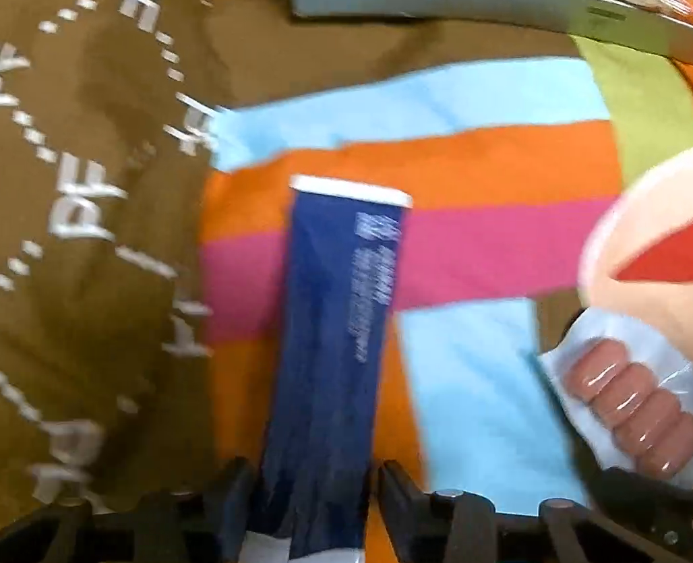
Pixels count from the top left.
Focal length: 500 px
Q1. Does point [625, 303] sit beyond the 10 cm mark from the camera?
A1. yes

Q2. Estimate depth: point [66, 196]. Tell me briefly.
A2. The depth of point [66, 196] is 16.7 cm.

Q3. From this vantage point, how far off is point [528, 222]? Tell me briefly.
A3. From where the picture was taken, point [528, 222] is about 21.3 cm away.

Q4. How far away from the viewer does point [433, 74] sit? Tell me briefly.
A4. The range from the camera to point [433, 74] is 23.7 cm.

